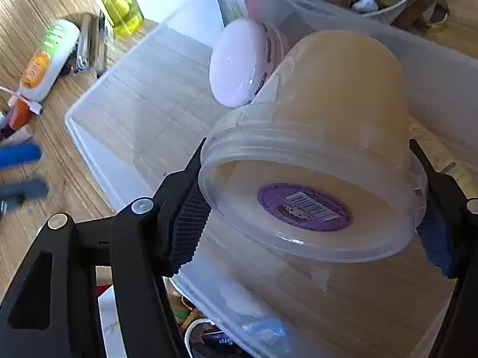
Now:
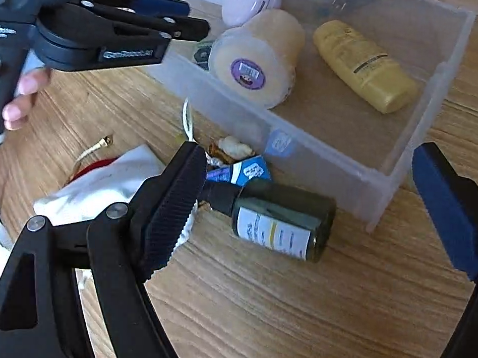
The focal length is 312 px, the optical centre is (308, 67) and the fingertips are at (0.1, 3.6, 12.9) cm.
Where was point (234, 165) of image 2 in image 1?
[244, 327]
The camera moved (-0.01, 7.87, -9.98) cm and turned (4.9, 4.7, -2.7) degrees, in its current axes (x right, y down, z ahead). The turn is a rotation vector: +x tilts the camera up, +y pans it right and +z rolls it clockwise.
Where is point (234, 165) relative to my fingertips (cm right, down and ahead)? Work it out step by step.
Match in image 1: (244, 327)
Lens distortion: too large to triangulate
Depth ~ 20.6 cm
Right of the camera ~ -5.1 cm
Down from the camera ~ 6.8 cm
From the fingertips = (right, down, depth) - fingertips = (-5.1, 6.8, 20.6) - (0.1, 3.6, 12.9) = (-5.2, 3.2, 7.7) cm
Between the fingers? no
